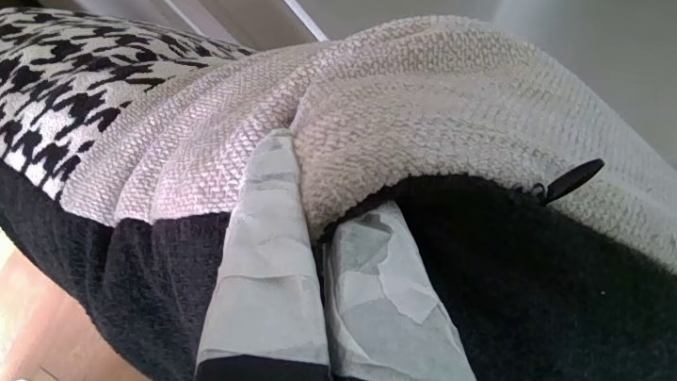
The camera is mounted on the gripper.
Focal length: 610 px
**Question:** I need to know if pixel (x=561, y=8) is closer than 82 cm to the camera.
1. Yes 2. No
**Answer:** 2

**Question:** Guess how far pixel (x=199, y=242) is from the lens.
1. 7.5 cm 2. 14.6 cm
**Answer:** 2

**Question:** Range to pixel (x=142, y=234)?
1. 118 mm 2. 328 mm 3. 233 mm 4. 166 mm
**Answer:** 4

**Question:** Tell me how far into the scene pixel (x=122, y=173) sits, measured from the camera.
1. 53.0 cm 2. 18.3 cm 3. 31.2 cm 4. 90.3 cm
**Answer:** 2

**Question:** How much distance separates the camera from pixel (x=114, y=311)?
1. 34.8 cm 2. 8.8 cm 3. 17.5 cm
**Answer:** 3

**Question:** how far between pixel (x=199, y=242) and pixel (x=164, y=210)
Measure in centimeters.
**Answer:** 1.9 cm

